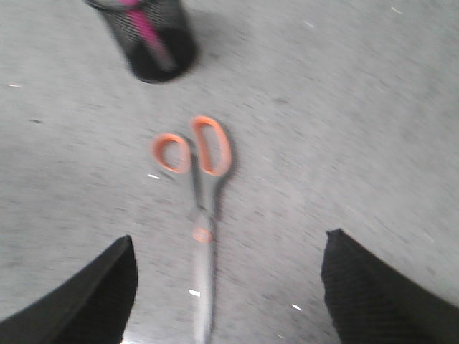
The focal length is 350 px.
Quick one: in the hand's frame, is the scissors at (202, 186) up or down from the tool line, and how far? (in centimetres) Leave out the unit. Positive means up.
-5.8

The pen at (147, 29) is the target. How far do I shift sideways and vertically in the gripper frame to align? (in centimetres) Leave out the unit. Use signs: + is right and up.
-7.6, 7.3

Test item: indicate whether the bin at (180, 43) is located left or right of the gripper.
left

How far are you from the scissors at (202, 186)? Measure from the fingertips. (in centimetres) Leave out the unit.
19.9

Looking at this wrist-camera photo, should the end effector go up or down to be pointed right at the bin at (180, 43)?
up

